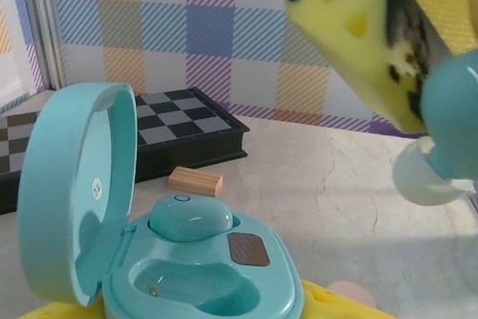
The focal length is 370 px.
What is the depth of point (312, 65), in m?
0.65
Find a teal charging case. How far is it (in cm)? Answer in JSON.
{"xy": [197, 281], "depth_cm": 7.5}
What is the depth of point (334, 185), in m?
0.47
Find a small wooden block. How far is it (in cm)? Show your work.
Location: (199, 182)
Opposite edges: (170, 176), (220, 186)
Size in pixels = sqrt((220 - 170)^2 + (186 - 176)^2) = 51 px
True size ≈ 6.3 cm
Depth = focal length * true size / size in pixels = 370 * 6.3 / 51 = 45.7 cm
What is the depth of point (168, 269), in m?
0.08
